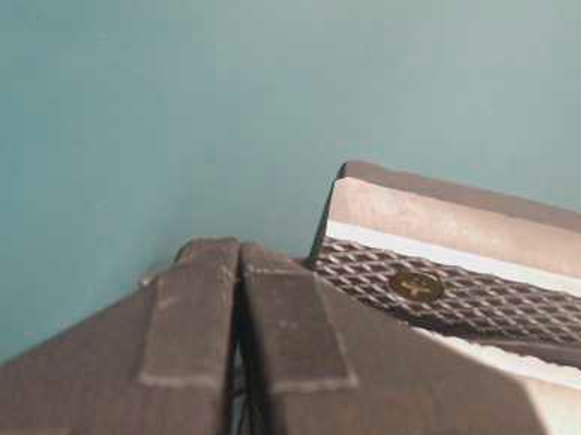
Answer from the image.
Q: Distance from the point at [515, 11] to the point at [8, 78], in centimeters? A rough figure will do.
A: Estimated: 14 centimeters.
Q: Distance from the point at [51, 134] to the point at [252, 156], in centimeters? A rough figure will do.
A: Estimated: 5 centimeters.
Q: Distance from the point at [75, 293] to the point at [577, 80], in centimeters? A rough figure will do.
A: Estimated: 15 centimeters.
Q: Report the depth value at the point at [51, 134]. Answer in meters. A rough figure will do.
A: Its depth is about 0.22 meters.
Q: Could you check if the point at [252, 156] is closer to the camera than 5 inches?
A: No
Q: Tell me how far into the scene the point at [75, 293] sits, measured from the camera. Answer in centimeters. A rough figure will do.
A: Maybe 21 centimeters.
